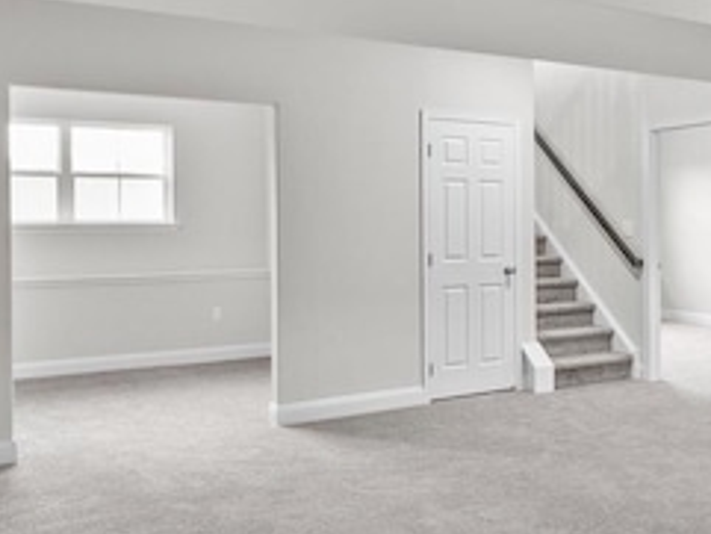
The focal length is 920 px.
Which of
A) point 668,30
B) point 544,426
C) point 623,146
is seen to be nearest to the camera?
point 668,30

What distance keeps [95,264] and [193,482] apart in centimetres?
397

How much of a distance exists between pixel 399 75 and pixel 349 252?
4.22 feet

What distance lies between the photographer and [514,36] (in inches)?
183

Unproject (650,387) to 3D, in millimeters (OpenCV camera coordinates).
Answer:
(2263, 916, 6910)

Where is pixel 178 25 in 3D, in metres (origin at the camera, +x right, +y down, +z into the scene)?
(-1.06, -1.49, 5.71)

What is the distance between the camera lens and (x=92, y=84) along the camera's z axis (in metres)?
5.50

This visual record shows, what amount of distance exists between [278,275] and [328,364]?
68 cm

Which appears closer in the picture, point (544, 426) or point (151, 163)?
point (544, 426)

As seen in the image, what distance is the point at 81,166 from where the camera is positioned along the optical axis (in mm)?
8374

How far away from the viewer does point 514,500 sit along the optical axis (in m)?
4.33

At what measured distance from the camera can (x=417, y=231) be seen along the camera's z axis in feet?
21.2

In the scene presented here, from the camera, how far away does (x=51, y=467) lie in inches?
206

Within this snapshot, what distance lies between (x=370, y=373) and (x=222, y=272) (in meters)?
3.00

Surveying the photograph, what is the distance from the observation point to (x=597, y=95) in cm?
831

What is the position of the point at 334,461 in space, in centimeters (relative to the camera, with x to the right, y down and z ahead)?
(-9, 104, 512)

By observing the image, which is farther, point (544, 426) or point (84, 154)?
point (84, 154)

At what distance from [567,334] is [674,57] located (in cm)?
293

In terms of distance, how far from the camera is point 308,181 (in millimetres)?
6065

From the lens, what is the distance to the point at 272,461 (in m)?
5.19

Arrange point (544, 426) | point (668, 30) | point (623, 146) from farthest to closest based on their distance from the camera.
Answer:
1. point (623, 146)
2. point (544, 426)
3. point (668, 30)

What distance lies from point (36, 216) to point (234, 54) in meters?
3.24
